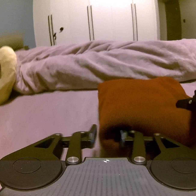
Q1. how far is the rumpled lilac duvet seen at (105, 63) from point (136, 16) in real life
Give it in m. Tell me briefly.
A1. roughly 1.869 m

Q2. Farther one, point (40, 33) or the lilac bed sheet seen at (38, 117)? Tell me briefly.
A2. Probably point (40, 33).

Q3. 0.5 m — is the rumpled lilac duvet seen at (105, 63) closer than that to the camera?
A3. Yep

